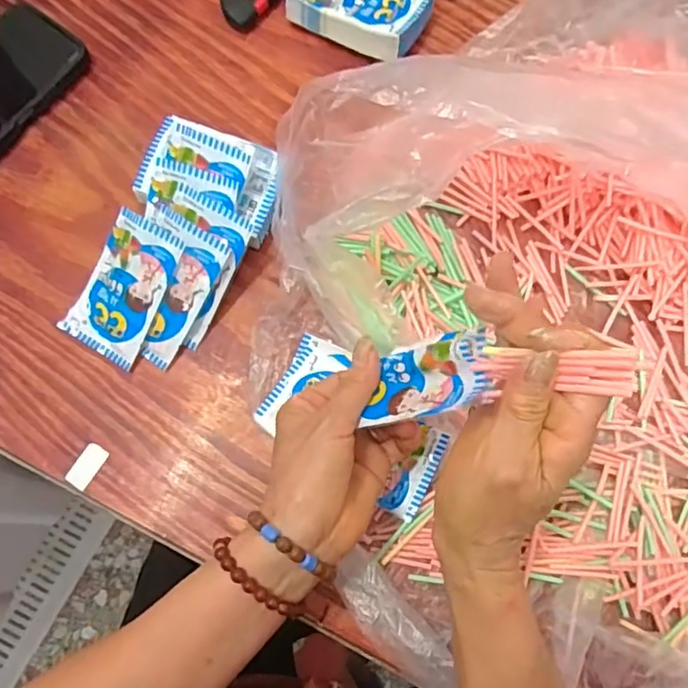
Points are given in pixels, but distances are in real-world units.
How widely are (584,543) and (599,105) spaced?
281 mm

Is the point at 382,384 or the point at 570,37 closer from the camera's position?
the point at 382,384

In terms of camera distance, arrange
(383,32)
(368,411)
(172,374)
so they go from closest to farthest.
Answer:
1. (368,411)
2. (172,374)
3. (383,32)

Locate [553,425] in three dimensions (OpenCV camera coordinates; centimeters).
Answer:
(9.7, 3.9, 27.1)

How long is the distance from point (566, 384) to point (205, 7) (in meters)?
0.464

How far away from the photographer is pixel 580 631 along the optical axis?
37.9cm

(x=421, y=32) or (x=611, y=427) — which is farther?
(x=421, y=32)

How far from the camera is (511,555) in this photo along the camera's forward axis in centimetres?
29.0

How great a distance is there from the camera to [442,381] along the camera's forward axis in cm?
32.4

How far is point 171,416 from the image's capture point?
0.437 meters

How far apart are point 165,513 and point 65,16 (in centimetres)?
42.4

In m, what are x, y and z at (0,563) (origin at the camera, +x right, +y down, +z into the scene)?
(-0.318, 0.205, 0.532)

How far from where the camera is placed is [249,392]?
44.0 cm

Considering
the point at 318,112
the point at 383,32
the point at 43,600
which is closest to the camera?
the point at 318,112

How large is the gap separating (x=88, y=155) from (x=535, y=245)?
1.202ft

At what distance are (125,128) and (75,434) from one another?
10.07 inches

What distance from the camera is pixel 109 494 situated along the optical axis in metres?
0.421

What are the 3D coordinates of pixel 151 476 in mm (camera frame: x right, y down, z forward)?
(-139, 99, 423)

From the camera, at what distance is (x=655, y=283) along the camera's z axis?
44.9cm

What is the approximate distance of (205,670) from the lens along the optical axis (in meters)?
0.301

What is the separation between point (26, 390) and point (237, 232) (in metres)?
0.198

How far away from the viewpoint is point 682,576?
0.389 m
